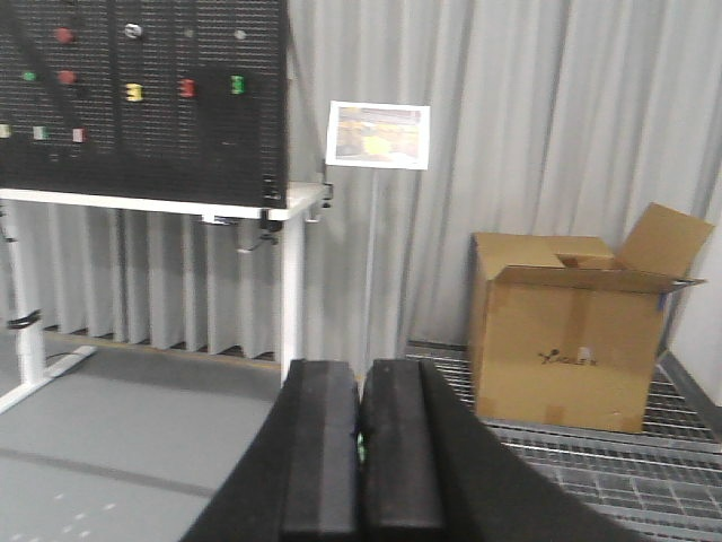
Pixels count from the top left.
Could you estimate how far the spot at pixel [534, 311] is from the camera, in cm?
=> 160.5
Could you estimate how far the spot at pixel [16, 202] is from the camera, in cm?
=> 194.6
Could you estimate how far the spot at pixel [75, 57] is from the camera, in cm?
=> 153.3
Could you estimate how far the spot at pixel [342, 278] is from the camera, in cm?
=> 225.0
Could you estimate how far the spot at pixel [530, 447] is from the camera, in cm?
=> 165.6
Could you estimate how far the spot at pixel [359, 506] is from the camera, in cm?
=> 7.7
